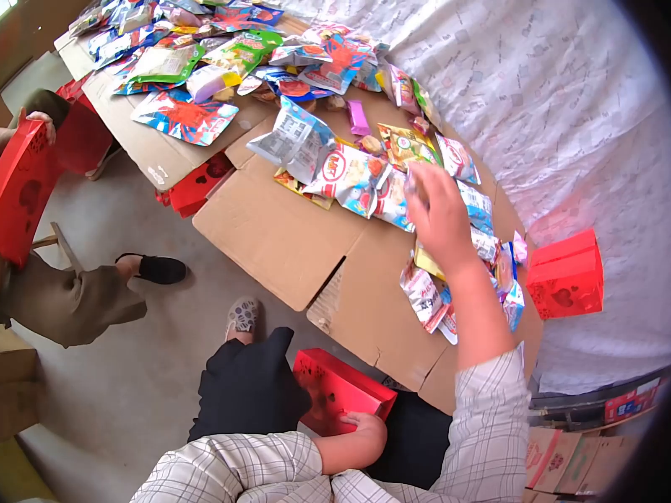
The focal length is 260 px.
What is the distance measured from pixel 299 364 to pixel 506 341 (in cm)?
46.7

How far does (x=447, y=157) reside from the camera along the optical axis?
543 mm

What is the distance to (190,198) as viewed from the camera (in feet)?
1.695

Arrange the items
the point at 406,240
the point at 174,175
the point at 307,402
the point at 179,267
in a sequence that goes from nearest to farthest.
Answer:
the point at 174,175
the point at 307,402
the point at 406,240
the point at 179,267

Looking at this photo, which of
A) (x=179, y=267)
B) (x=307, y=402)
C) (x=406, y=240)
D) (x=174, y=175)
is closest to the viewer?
(x=174, y=175)

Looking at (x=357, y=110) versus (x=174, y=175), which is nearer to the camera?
(x=174, y=175)

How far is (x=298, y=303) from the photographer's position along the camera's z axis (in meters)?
0.383

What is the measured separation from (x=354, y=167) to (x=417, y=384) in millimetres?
407

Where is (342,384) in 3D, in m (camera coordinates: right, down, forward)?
(0.022, 0.283, 0.499)

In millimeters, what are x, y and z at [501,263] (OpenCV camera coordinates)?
(404, 31, 531)

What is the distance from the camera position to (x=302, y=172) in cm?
39.3

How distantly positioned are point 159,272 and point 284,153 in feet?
1.929

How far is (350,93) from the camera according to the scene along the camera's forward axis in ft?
1.676

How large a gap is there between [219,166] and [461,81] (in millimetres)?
666

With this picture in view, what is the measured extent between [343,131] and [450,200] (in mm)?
275

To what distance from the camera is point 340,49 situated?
0.454m

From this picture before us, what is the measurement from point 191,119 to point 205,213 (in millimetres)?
176

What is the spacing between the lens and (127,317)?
38.4 centimetres

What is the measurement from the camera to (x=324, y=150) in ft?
1.368

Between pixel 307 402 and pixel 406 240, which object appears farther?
pixel 406 240

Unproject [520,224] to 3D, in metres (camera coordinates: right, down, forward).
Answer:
(0.635, -0.082, 0.710)

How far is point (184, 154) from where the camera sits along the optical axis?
35.0cm
